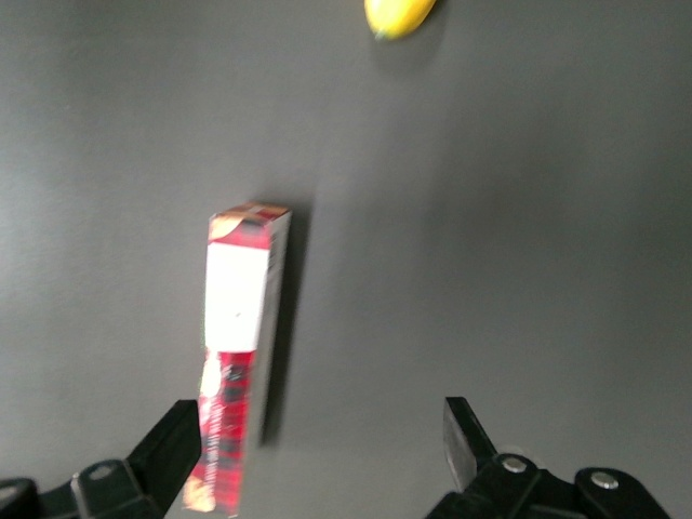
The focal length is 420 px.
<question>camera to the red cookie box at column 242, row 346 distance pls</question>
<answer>Roughly 0.315 metres</answer>
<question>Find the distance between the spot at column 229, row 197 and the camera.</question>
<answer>Roughly 0.362 metres</answer>
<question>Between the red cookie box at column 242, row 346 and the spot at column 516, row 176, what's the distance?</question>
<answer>Roughly 0.259 metres</answer>
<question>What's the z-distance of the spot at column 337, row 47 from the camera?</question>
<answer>Roughly 0.330 metres</answer>
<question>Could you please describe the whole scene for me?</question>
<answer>A tall, narrow box with red, white and plaid patterning lies on a plain grey surface, casting a dark shadow to its right. Part of a smooth yellow object is visible at the top edge. Two black gripper fingers with metal screws reach in from the bottom corners.</answer>
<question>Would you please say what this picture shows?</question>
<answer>It shows a robot gripper's view of a grey surface with a red and white patterned box and a partly visible yellow object.</answer>
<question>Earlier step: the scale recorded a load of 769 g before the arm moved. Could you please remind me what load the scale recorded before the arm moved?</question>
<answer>The scale recorded a load of 769 g.</answer>
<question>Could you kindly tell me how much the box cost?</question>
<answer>I can't tell from the photo.</answer>
